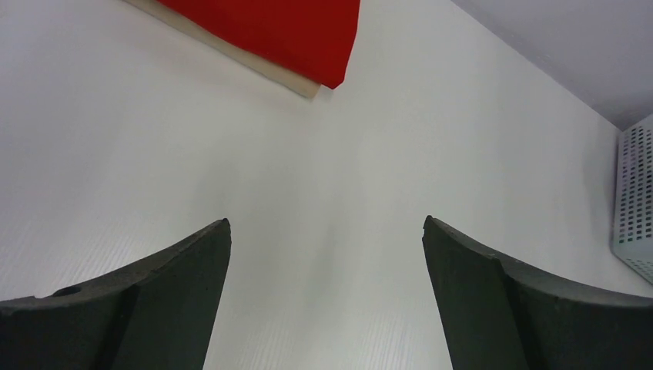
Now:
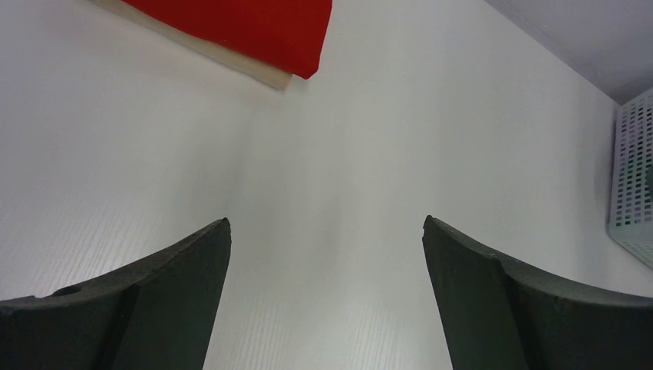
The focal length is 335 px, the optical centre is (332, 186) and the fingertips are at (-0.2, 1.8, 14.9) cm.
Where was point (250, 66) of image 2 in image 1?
[282, 75]
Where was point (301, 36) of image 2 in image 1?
[331, 51]
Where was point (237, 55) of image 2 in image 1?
[274, 65]
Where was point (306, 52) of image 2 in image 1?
[334, 64]
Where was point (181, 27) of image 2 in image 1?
[223, 36]
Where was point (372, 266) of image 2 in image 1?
[379, 267]
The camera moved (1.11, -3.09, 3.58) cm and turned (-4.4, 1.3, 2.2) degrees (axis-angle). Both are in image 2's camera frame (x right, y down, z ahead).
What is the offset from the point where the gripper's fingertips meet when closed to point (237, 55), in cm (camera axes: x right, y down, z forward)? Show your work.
Match in image 1: (274, 65)
Lens distortion: small
Without the rotation = (274, 65) rotated by (4.4, -1.3, -2.2) degrees = (259, 37)
Parallax in x = 259 - 237 = 22 px
Pixels from centre = 259 - 332 = -73 px
Depth = (focal length × move right - pixels from centre × move ahead) / parallax = (335 × 1.11 - (-73) × 3.58) / 22 = (371.85 - (-261.34)) / 22 = 633.19 / 22 = 28.8 cm
Right of the camera = (x - centre x) × depth / focal length = (237 - 332) × 28.8 / 335 = -8.2 cm
Down from the camera = (y - centre y) × depth / focal length = (55 - 186) × 28.8 / 335 = -11.3 cm
From the fingertips = (right, down, depth) - fingertips = (-8.2, -11.3, 28.8) - (-0.2, 1.8, 14.9) = (-8.0, -13.1, 13.9) cm
Between the fingers? no
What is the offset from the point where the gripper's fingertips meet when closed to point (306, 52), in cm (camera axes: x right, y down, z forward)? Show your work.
Match in image 1: (334, 64)
Lens distortion: small
Without the rotation = (334, 64) rotated by (4.4, -1.3, -2.2) degrees = (321, 34)
Parallax in y = 34 - 52 = -18 px
Pixels from centre = 34 - 186 = -152 px
Depth = (focal length × move down - pixels from centre × move ahead) / parallax = (335 × (-3.09) - (-152) × 3.58) / (-18) = (-1035.15 - (-544.16)) / (-18) = -490.99 / (-18) = 27.3 cm
Right of the camera ≈ -2.2 cm
Down from the camera ≈ -11.1 cm
From the fingertips = (right, down, depth) - fingertips = (-2.2, -11.1, 27.3) - (-0.2, 1.8, 14.9) = (-2.0, -12.9, 12.4) cm
Between the fingers? no
